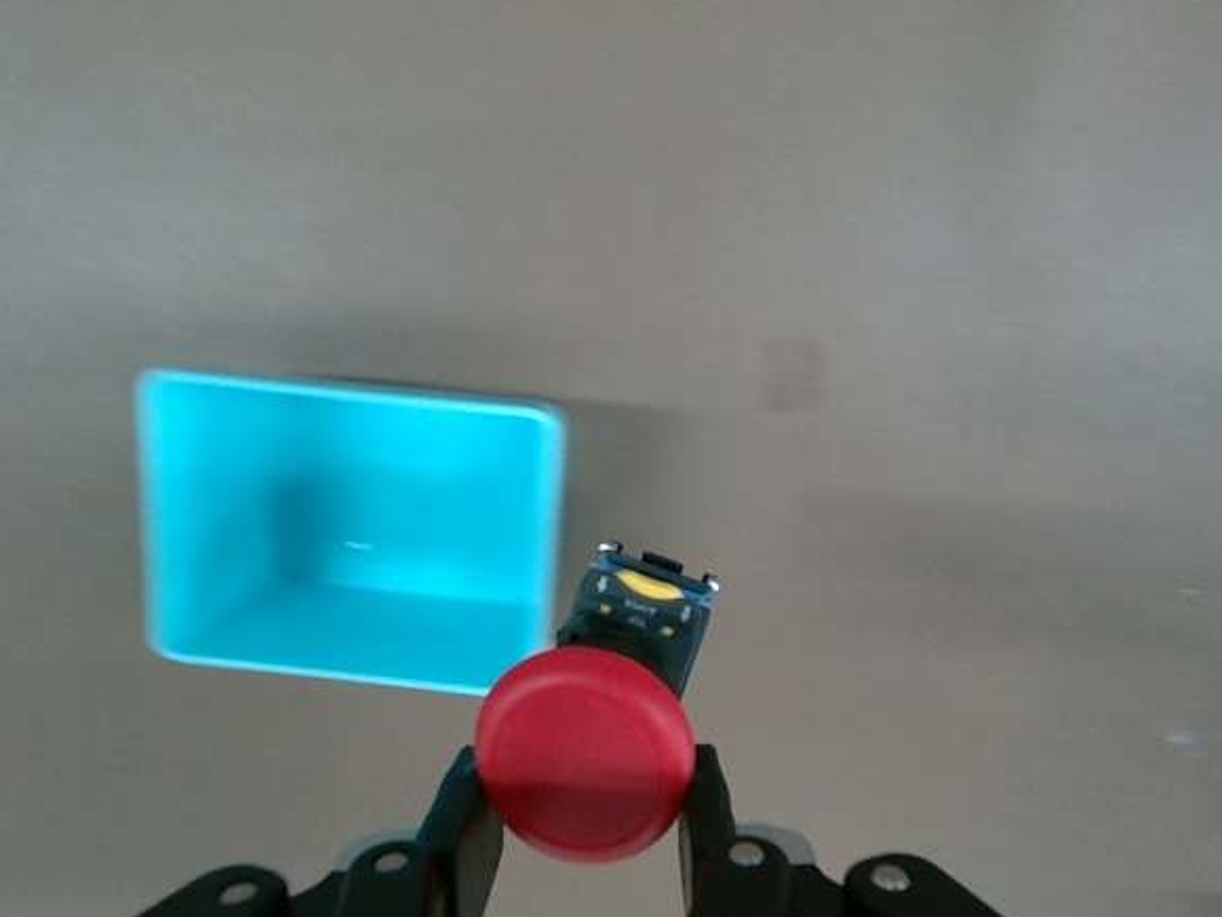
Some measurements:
Q: will need to grip the red button at pixel [584, 743], how wide is it
In centimeters, please.
A: 3.8cm
Q: From the red button at pixel [584, 743], how far is the yellow button at pixel [649, 589]? In centimeters, please.
A: 4.3cm
Q: Distance of the red button at pixel [584, 743] from the lens? In centimeters, please.
A: 14.0cm
